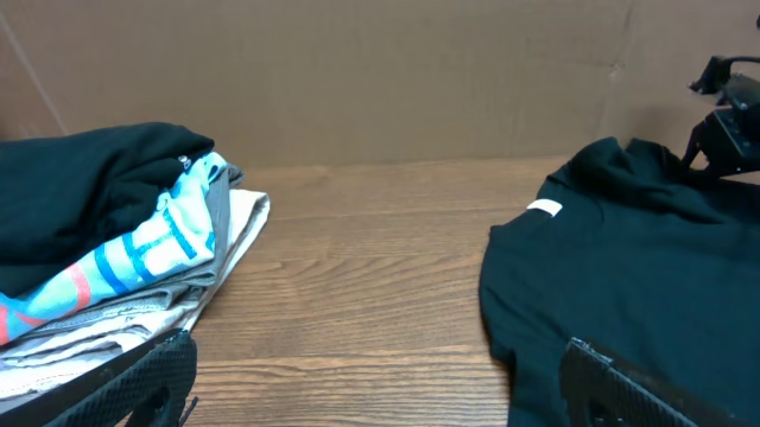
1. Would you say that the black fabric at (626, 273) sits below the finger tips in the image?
no
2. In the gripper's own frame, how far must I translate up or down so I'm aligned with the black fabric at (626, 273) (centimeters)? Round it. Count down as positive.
14
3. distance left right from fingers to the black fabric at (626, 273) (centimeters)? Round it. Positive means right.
23
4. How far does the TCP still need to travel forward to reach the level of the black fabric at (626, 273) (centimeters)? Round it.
23
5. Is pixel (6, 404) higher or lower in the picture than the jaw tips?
lower
